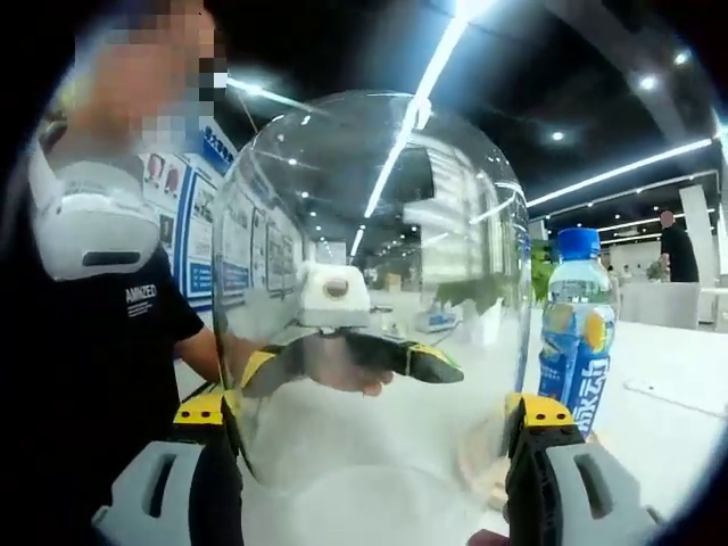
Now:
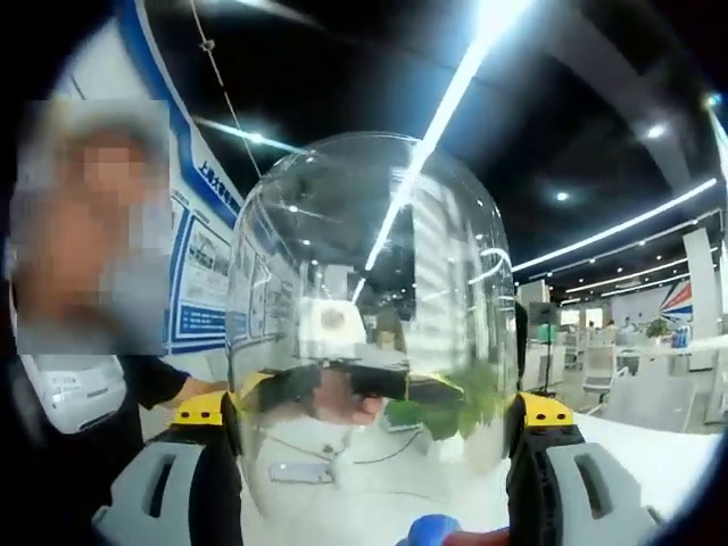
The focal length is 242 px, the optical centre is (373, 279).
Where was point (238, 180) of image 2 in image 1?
[235, 134]
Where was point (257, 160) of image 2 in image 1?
[253, 114]
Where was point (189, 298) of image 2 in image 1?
[197, 255]
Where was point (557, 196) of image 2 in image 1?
[552, 137]
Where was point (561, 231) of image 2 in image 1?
[558, 172]
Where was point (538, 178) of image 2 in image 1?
[532, 118]
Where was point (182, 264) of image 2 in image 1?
[188, 221]
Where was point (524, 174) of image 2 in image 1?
[520, 115]
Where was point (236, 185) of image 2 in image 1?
[232, 141]
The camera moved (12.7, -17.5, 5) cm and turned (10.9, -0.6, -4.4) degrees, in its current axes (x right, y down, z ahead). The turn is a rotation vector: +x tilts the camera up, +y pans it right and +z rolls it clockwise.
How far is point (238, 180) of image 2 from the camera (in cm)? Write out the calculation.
Match in image 1: (235, 134)
Lens distortion: too large to triangulate
Depth by eye: about 239.4 cm
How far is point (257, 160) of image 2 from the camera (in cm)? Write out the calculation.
Match in image 1: (253, 114)
Lens distortion: too large to triangulate
Depth by eye: about 236.3 cm
